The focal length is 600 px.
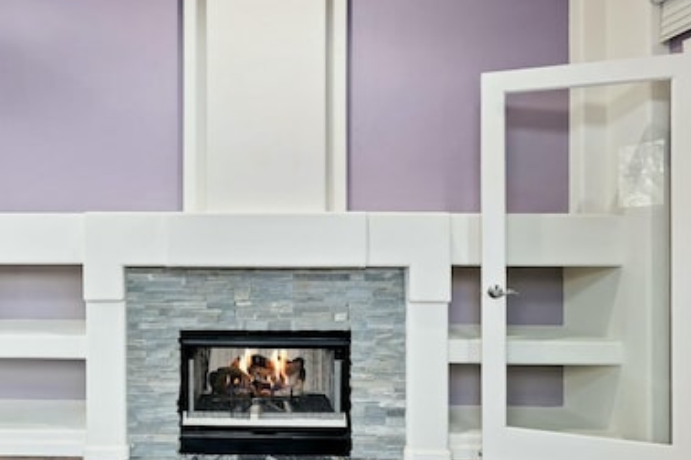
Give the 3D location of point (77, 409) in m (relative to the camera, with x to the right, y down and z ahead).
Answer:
(-1.52, 1.02, 3.22)

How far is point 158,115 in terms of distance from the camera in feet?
11.1

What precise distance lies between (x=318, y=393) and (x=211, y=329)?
69 centimetres

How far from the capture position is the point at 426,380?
3.13m

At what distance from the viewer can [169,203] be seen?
337 cm

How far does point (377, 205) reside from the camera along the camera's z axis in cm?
352

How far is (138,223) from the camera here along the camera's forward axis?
9.62 ft

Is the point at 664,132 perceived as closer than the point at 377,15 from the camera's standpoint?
Yes

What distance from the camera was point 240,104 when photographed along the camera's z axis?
3.14 m

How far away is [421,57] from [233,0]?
1.12 m

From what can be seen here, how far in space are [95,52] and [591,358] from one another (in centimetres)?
314

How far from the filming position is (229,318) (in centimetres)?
309

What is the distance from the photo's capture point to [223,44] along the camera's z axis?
124 inches

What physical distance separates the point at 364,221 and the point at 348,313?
493 mm

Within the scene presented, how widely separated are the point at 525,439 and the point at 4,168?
315 centimetres

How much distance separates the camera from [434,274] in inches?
122

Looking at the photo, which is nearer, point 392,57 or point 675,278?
point 675,278

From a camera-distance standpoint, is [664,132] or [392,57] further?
[392,57]

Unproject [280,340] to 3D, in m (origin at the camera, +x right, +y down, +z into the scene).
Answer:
(-0.34, 0.58, 3.11)

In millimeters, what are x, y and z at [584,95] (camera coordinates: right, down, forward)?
(1182, -674, 3252)

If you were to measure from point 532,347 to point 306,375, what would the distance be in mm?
1174
